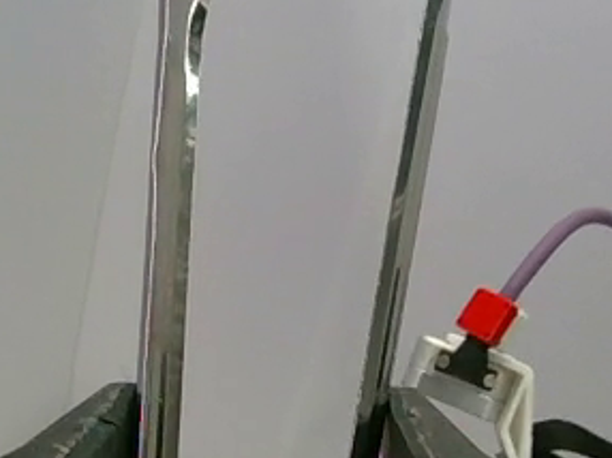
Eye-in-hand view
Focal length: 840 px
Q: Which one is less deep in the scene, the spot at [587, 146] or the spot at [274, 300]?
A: The spot at [587, 146].
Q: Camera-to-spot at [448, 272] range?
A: 70.9 cm.
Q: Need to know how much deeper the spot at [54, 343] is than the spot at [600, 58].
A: 18.1 cm.
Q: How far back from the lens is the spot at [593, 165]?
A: 65.4 cm.
